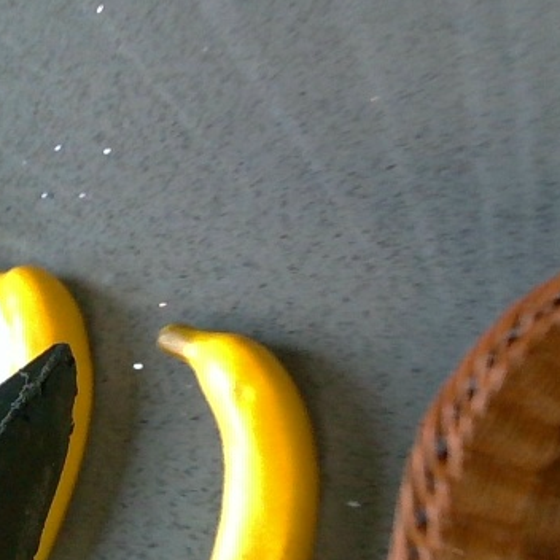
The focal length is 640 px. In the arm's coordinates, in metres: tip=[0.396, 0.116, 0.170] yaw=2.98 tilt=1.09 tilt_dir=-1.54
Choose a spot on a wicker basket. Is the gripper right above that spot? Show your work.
Wicker basket: pixel (514, 506)
Where the gripper would land: (444, 489)
Error right in the picture ≈ 0.022 m
Error up in the picture ≈ -0.002 m
Picture right, in the arm's axes = (cos(yaw), sin(yaw)) = (cos(2.98), sin(2.98)) = (-0.987, 0.161)
Picture up, in the arm's axes = (-sin(yaw), cos(yaw)) = (-0.161, -0.987)
Move = error right × picture right + error up × picture up = 0.022 × (-0.987, 0.161) + (-0.002) × (-0.161, -0.987) = (-0.021, 0.006) m
New position = tip + move = (0.396, 0.116) + (-0.021, 0.006) = (0.375, 0.122) m
Length of the move = √((-0.021)² + 0.006²) = 0.022 m
Lined up (within 0.02 m)? 0.022 ≥ 0.02, so no
